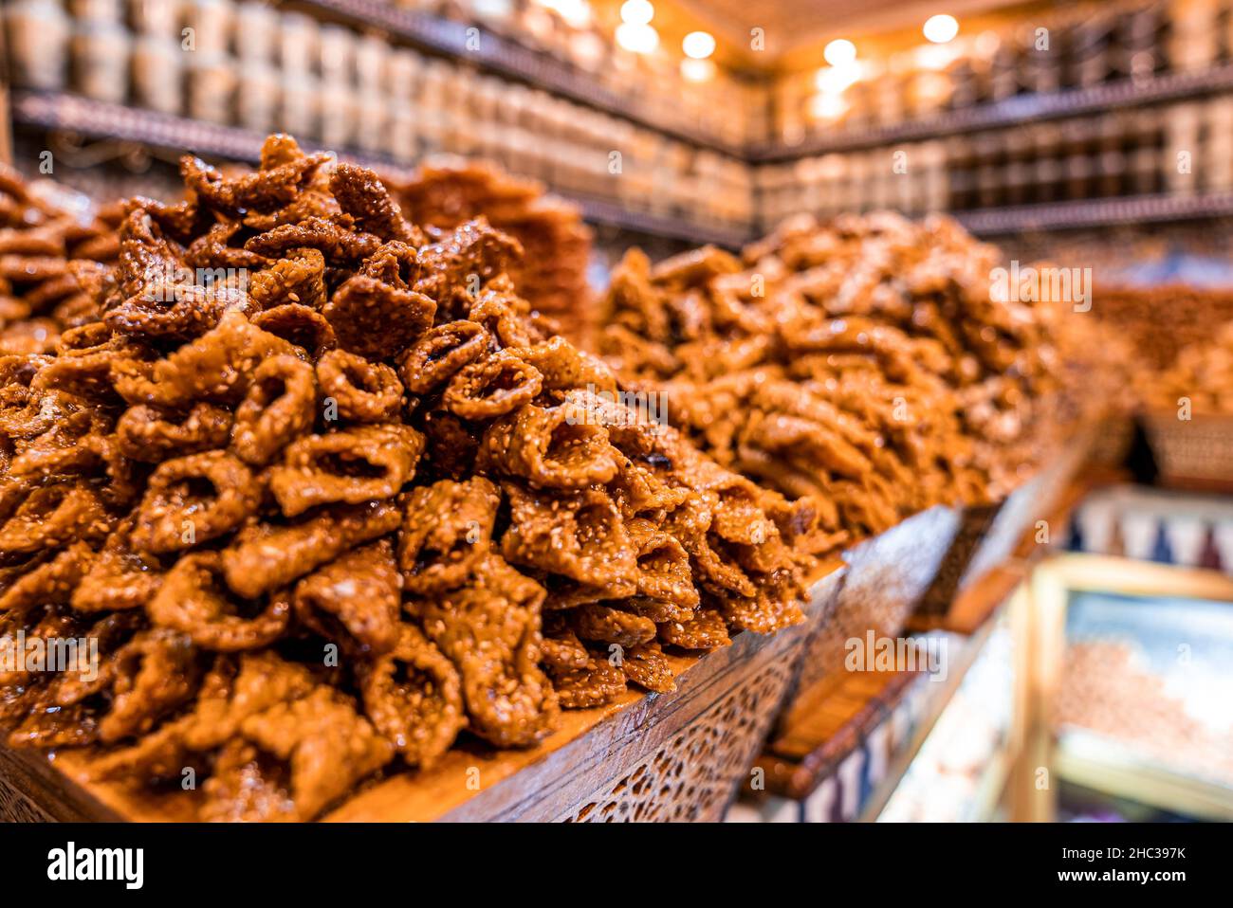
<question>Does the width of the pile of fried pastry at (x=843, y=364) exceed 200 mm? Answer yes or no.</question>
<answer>Yes.</answer>
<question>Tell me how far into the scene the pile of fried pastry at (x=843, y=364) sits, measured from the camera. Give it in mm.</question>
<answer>1146 mm.</answer>
